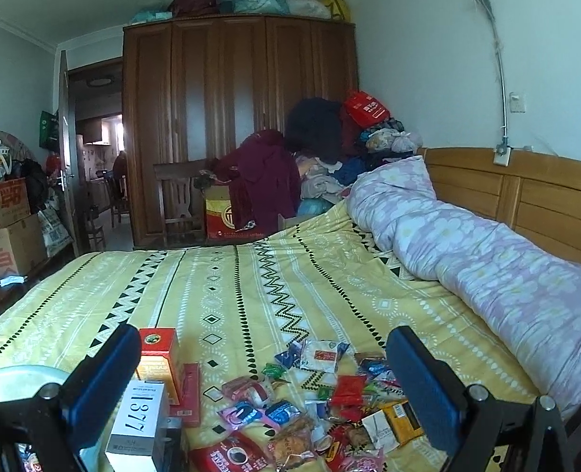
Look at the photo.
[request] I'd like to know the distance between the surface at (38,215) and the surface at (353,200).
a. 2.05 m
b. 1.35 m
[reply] a
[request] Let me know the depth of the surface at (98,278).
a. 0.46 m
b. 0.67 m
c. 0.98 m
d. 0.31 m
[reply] c
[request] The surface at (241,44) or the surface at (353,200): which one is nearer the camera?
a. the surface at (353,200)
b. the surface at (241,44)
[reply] a
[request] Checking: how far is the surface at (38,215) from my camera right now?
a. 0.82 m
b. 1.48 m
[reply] b
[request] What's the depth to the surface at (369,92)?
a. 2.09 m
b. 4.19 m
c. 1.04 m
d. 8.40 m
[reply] a
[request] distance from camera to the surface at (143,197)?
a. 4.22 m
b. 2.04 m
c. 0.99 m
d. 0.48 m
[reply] b
